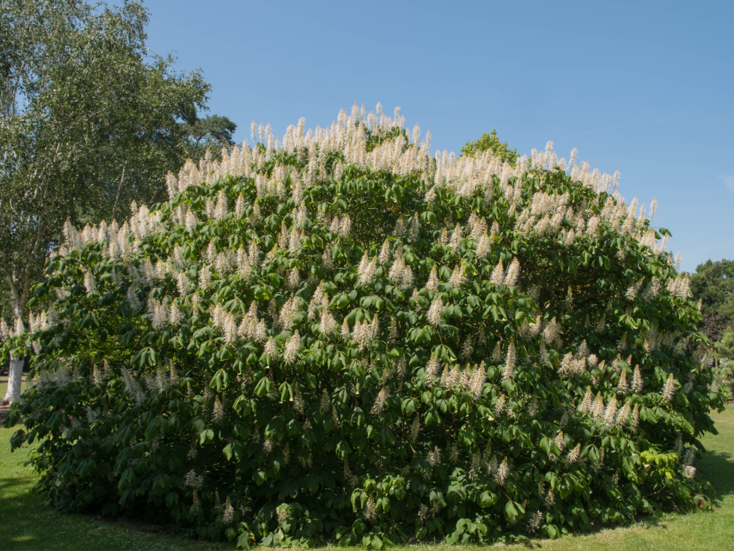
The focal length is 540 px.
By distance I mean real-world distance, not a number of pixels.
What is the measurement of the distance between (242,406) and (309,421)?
77cm

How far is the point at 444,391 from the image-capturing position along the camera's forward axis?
5.93m

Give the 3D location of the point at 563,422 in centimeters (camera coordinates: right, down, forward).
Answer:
(239, 178, 657)

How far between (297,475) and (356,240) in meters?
3.11

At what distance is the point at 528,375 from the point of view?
20.1 feet

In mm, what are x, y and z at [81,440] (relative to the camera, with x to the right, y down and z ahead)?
(-3555, 2049, 6763)

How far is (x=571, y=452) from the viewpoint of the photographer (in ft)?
20.9

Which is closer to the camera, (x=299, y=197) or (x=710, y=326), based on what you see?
(x=299, y=197)

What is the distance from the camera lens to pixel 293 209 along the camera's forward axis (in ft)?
22.3

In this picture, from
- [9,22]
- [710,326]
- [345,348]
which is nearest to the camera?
[345,348]

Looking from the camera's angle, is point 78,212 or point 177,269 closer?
point 177,269

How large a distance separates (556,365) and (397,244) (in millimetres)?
2607

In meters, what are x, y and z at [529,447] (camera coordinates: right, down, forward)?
(1.84, 1.94, 6.12)

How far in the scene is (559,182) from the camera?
8.09 m

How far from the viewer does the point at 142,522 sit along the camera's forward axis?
22.1ft

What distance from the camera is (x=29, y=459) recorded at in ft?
24.5

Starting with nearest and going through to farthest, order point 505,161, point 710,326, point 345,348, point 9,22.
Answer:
point 345,348 < point 505,161 < point 9,22 < point 710,326

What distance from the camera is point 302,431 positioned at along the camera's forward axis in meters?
5.99

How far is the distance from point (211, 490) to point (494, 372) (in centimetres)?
360

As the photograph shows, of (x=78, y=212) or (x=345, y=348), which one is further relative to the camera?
(x=78, y=212)

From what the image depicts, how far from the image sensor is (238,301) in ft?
19.8

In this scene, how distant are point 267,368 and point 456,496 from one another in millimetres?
2593

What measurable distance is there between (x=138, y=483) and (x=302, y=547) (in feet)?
6.88
